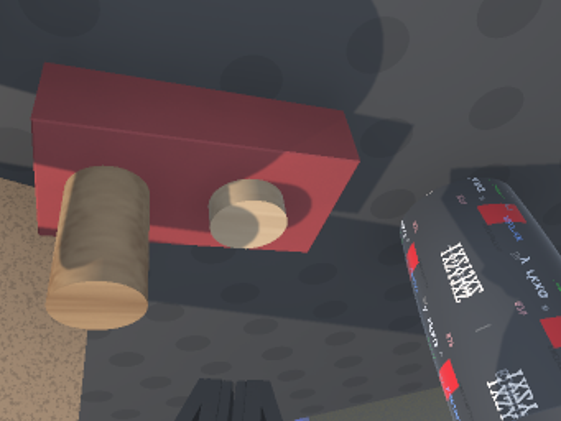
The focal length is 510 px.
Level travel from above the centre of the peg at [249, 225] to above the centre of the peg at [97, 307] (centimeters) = 4
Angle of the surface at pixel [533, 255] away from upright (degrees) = 3
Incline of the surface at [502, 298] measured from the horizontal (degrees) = 88
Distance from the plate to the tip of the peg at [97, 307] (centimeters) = 4
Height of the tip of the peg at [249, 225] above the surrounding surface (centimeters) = 1
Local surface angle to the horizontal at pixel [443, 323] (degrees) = 88
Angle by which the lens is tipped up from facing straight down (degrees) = 51
